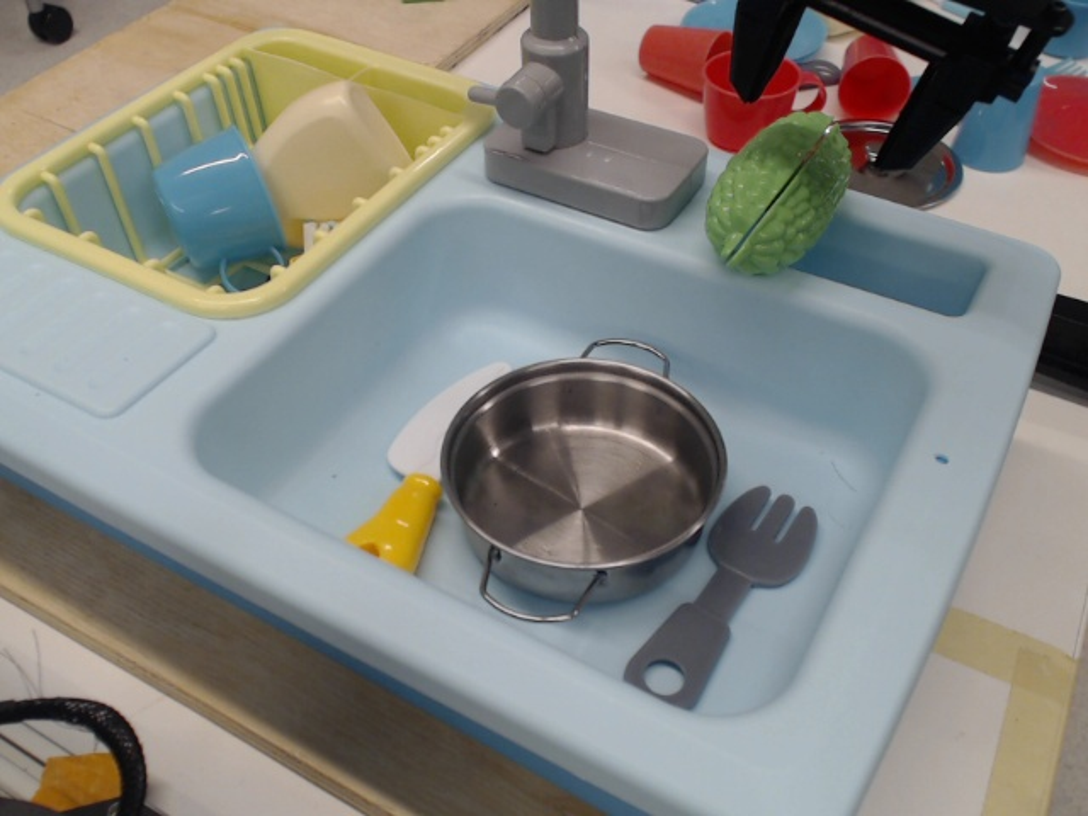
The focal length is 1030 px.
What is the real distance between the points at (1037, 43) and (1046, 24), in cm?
0.9
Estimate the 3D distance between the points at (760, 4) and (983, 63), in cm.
6.9
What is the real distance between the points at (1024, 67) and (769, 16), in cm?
7.8
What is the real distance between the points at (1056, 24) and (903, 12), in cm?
4.4
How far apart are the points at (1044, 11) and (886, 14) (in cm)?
4.4
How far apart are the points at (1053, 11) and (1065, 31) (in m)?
0.007
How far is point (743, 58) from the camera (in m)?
0.343
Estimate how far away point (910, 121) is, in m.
0.331
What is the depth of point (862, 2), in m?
0.317
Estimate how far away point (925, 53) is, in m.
0.320
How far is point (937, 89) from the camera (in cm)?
31.7
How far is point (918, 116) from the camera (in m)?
0.328
